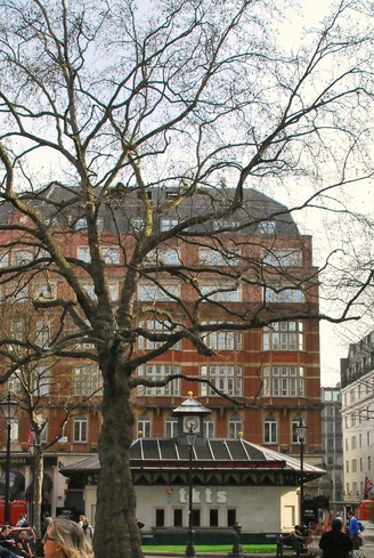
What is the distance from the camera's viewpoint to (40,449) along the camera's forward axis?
36799 mm

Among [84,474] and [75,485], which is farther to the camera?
[75,485]

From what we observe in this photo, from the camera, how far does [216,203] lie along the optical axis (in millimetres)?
26592

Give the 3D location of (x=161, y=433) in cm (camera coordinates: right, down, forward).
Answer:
(-190, 1139, 6563)

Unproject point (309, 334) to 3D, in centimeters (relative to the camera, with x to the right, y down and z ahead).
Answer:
(920, 422, 6753)

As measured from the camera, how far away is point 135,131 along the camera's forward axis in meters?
24.8

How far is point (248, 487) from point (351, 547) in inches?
926

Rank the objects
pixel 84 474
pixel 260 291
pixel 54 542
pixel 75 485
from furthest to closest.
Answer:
pixel 260 291 → pixel 75 485 → pixel 84 474 → pixel 54 542

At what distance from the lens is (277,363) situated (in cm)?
6649

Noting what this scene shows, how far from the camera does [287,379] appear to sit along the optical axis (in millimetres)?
66464

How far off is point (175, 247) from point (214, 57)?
260 inches

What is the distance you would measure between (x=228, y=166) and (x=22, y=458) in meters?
44.9

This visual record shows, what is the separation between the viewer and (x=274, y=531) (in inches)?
1508

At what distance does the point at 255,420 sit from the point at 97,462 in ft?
98.7

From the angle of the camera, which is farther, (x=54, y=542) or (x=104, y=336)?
(x=104, y=336)

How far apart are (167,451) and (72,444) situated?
93.0ft

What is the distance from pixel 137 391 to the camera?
6387cm

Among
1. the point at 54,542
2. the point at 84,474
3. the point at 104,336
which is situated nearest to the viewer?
the point at 54,542

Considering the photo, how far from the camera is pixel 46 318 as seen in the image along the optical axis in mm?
43762

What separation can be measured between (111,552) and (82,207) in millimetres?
9670

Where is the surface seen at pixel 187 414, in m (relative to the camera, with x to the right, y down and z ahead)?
(0.02, 4.43, 29.00)

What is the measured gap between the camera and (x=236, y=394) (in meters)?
66.4

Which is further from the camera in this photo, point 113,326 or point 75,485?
point 75,485
